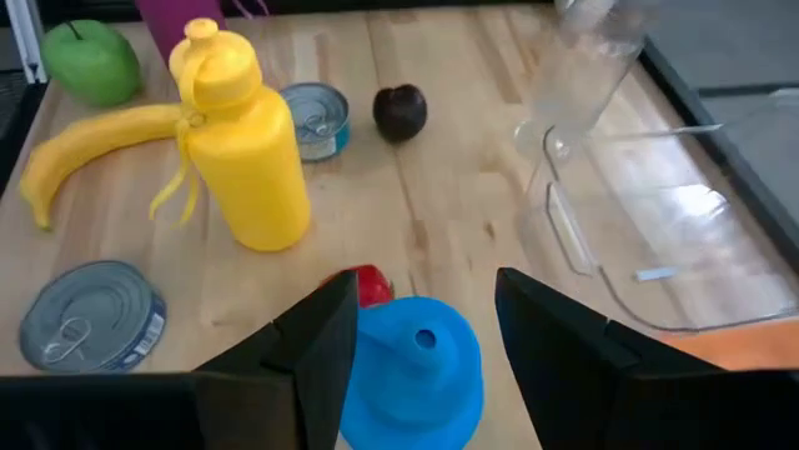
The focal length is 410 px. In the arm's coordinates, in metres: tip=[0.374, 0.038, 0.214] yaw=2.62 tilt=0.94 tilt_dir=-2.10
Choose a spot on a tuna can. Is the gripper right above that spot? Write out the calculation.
Tuna can: pixel (95, 318)
Where the gripper would land: (413, 417)
Gap right in the image ≈ -0.231 m
Gap up in the image ≈ 0.059 m
Image right, in the arm's axes = (cos(yaw), sin(yaw)) = (cos(2.62), sin(2.62)) = (-0.867, 0.498)
Image up, in the arm's axes = (-sin(yaw), cos(yaw)) = (-0.498, -0.867)
Move = gap right · image right + gap up · image up = -0.231 · (-0.867, 0.498) + 0.059 · (-0.498, -0.867) = (0.171, -0.166) m
New position = tip + move = (0.374, 0.038) + (0.171, -0.166) = (0.545, -0.128) m
Length of the move = √(0.171² + (-0.166)²) = 0.238 m
Lined up (within 0.02 m)? 0.238 ≥ 0.02, so no
